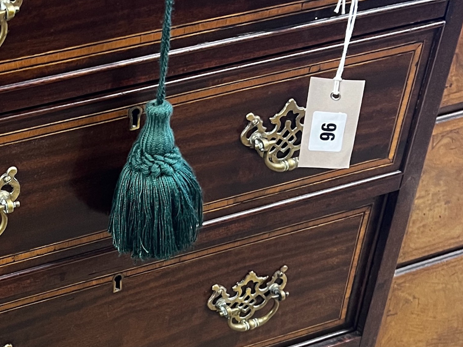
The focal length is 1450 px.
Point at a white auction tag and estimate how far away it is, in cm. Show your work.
Position in the image: (330, 124)
Edge pixels: (320, 168), (340, 82)
Apparent span = √((340 − 320)² + (168 − 82)²) = 88 px
Actual span ≈ 6.3 cm
Distance = focal length × actual span / apparent span = 1450 × 6.3 / 88 = 103.8 cm
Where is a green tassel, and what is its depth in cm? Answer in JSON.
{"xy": [157, 166], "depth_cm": 92.3}
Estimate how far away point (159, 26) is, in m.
0.918
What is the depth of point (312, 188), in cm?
106.2
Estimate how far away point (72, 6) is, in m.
0.884
